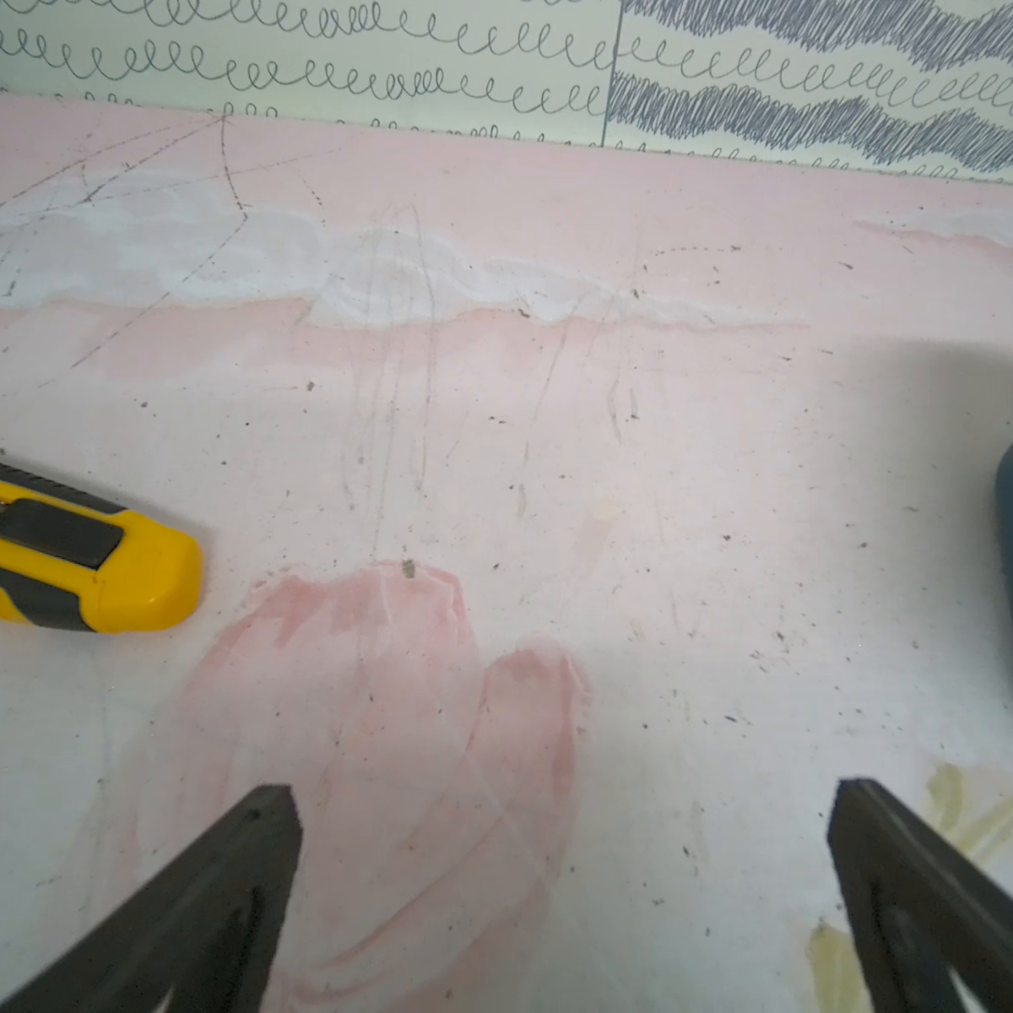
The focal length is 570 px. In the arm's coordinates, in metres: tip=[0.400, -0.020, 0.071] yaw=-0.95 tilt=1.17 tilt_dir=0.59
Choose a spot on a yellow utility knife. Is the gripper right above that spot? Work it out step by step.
Yellow utility knife: pixel (37, 554)
Going straight down, the gripper lands at: (549, 875)
Error right in the image ≈ -0.138 m
Error up in the image ≈ 0.062 m
Image right, in the arm's axes = (cos(yaw), sin(yaw)) = (cos(-0.95), sin(-0.95)) = (0.582, -0.813)
Image up, in the arm's axes = (-sin(yaw), cos(yaw)) = (0.813, 0.582)
Move = error right * image right + error up * image up = -0.138 * (0.582, -0.813) + 0.062 * (0.813, 0.582) = (-0.030, 0.148) m
Goal = tip + move = (0.400, -0.020) + (-0.030, 0.148) = (0.370, 0.128) m
Distance to move = sqrt((-0.030)^2 + 0.148^2) = 0.151 m
Lined up (within 0.02 m)? 0.151 >= 0.02, so no
